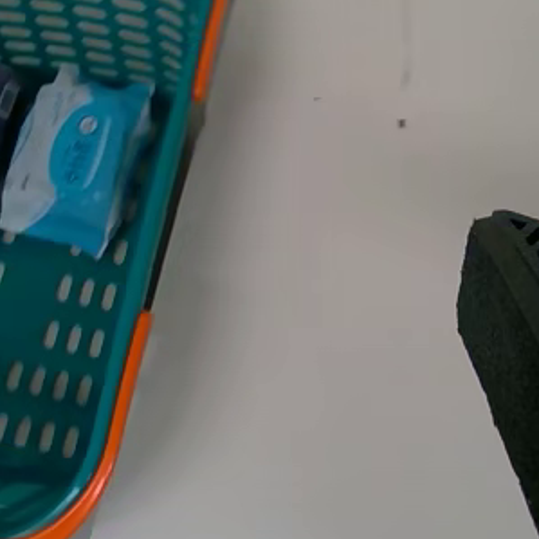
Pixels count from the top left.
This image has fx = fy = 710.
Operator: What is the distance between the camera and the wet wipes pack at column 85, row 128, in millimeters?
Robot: 564 mm
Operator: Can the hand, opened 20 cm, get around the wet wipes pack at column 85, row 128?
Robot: yep
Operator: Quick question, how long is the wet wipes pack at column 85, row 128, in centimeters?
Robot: 13.4 cm
